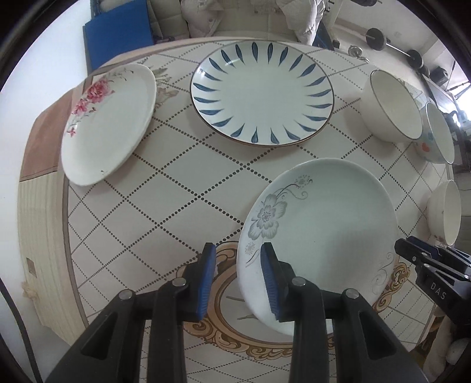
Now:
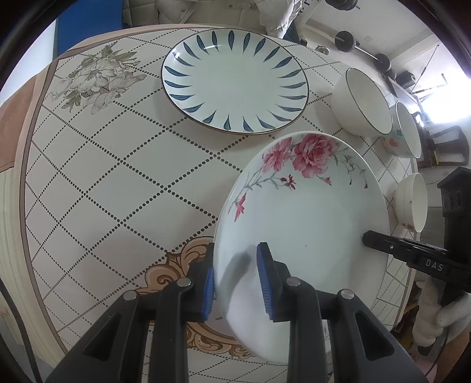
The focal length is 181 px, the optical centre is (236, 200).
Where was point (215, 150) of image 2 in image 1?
[245, 161]
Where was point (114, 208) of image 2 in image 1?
[151, 212]
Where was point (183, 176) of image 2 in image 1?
[215, 185]
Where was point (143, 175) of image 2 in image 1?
[179, 184]
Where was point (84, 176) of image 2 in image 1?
[125, 182]
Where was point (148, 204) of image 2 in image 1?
[183, 209]
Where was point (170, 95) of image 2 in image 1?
[199, 110]
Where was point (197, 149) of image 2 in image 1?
[228, 161]
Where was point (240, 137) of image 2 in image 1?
[268, 149]
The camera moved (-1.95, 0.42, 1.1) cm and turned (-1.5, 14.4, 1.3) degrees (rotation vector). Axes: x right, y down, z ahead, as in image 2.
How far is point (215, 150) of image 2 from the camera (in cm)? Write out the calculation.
Same point in image 1: (245, 161)
Lens distortion: small
Corrected for the turn = (245, 161) rotated by (1.5, -14.4, -1.3) degrees = (198, 155)
Parallax in x = 198 - 215 = -17 px
Pixels from centre = 198 - 236 = -38 px
Depth = (focal length * move right - pixels from centre * move ahead) / parallax = (181 * (-1.95) - (-38) * 1.1) / (-17) = (-352.95 - (-41.8)) / (-17) = -311.15 / (-17) = 18.3 cm
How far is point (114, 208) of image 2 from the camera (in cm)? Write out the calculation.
Same point in image 1: (151, 212)
Lens distortion: too large to triangulate
Depth by eye: about 16.3 cm
